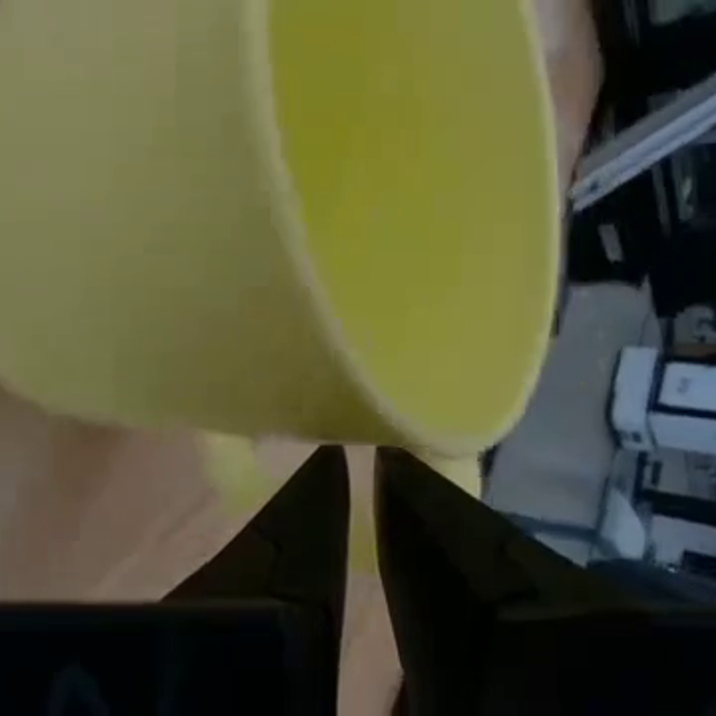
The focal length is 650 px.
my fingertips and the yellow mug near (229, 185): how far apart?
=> The yellow mug near (229, 185) is 5.7 centimeters away.
